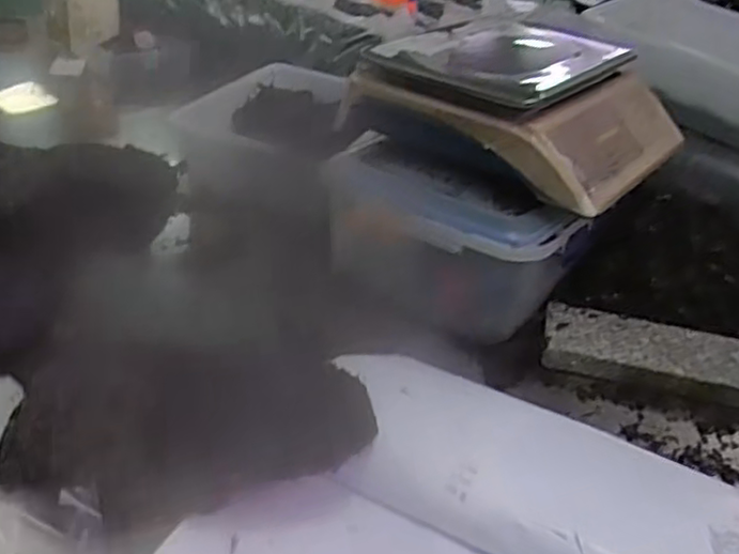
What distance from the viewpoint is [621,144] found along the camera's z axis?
2.853 feet

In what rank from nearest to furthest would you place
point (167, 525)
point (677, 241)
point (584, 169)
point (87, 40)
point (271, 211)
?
point (167, 525) < point (584, 169) < point (677, 241) < point (271, 211) < point (87, 40)

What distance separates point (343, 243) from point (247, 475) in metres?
0.337

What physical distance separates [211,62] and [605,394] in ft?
3.433

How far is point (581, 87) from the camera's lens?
34.87 inches

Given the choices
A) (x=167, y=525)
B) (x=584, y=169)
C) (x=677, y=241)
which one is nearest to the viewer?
(x=167, y=525)

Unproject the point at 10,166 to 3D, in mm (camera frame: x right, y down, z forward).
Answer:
(-457, -141, 959)

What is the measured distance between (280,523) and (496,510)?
17.2 centimetres

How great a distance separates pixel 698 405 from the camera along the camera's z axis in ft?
2.683

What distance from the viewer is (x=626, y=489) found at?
61.2 cm

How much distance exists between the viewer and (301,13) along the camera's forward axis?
150.9cm

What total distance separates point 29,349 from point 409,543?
444 mm

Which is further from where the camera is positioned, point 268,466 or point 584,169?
point 584,169

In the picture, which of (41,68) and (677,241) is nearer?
(677,241)

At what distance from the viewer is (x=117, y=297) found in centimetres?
86.1

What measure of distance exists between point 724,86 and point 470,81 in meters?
0.560

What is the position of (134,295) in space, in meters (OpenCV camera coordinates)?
(-0.273, 0.022, 0.872)

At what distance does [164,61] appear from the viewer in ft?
4.949

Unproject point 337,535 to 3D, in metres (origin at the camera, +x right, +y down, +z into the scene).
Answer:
(-0.025, 0.202, 0.586)

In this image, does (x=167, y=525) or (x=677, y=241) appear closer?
(x=167, y=525)

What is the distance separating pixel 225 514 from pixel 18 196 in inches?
20.73

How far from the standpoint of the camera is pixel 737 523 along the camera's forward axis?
0.614 metres

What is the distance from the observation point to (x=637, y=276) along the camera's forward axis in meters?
0.919
